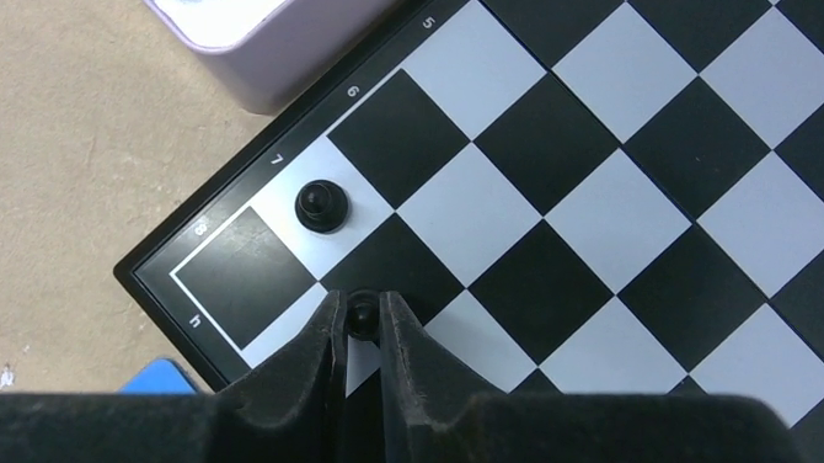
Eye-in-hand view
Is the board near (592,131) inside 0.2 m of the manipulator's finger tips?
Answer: yep
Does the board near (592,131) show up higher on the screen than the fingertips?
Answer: yep
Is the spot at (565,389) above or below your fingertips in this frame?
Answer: below
